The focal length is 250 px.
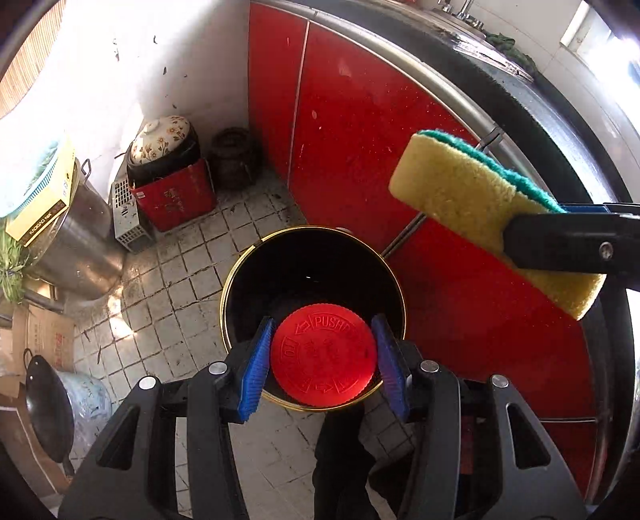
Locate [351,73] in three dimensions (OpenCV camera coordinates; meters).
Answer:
(0.047, -0.290, 0.302)

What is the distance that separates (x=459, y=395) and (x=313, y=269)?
403mm

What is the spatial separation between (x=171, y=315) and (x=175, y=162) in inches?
19.82

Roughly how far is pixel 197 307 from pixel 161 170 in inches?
18.30

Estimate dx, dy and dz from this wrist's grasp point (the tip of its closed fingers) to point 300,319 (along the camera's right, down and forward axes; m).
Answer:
(-0.009, -0.007, -0.020)

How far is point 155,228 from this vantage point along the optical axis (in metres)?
0.815

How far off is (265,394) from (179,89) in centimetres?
91.2

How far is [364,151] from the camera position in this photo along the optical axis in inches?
14.98

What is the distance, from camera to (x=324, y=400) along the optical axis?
96mm

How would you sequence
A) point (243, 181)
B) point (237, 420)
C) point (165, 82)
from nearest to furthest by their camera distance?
point (237, 420) → point (165, 82) → point (243, 181)

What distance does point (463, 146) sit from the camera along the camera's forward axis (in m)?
0.063

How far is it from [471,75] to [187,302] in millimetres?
902

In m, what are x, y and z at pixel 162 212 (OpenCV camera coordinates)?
(-0.559, -0.164, 0.725)

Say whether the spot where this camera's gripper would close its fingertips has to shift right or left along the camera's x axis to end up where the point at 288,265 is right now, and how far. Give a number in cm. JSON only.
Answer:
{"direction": "left", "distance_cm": 5.7}

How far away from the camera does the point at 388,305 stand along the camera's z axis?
0.355 meters

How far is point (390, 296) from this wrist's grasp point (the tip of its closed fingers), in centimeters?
24.1

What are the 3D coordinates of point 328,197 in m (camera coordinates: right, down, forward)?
(0.018, -0.147, 0.574)

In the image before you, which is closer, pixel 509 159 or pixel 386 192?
pixel 509 159

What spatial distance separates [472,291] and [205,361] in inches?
29.90

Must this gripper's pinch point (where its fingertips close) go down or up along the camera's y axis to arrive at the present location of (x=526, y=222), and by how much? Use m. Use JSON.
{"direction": "up", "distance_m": 0.047}

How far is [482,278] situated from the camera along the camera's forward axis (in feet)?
0.886

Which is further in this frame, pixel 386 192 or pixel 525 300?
pixel 386 192

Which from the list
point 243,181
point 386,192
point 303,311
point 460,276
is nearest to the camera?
point 303,311

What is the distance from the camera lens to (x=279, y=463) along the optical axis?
587 millimetres

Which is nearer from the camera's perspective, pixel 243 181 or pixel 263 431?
pixel 263 431

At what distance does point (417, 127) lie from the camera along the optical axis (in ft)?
0.857

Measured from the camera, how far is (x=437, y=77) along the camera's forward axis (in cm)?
18.5
